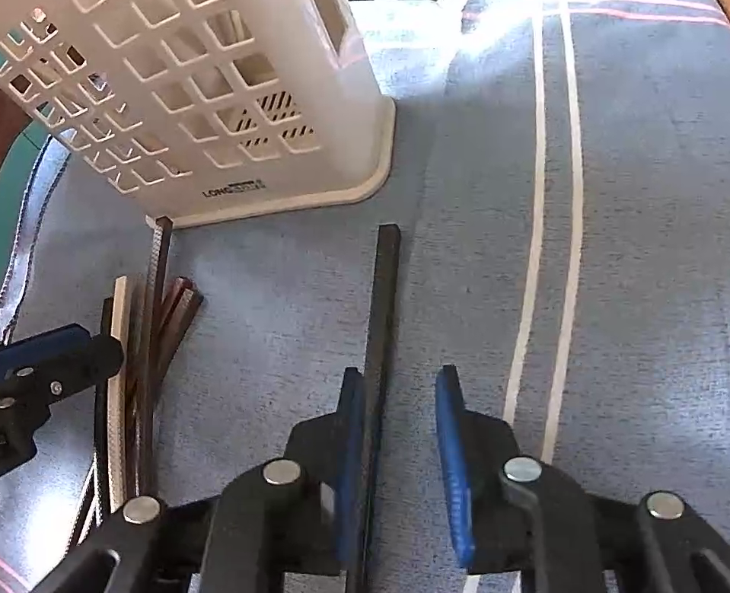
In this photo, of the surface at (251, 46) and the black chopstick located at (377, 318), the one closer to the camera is the surface at (251, 46).
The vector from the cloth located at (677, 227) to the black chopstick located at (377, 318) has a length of 11 cm.
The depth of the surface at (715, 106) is 14 cm.
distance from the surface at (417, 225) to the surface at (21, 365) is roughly 16 cm
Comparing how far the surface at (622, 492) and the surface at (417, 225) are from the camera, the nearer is the surface at (622, 492).
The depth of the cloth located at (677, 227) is 13 cm.
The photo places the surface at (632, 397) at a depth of 12 cm.
